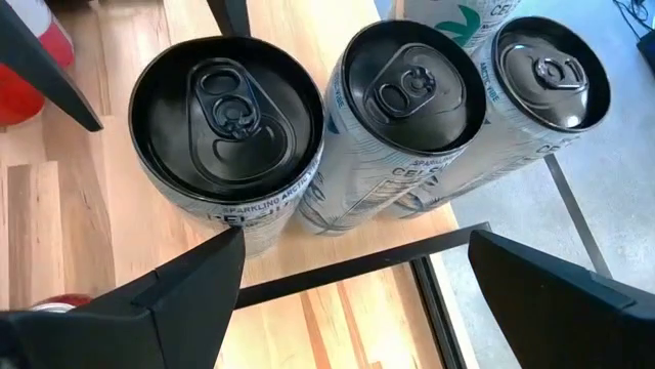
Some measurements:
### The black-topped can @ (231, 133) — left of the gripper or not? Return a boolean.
true

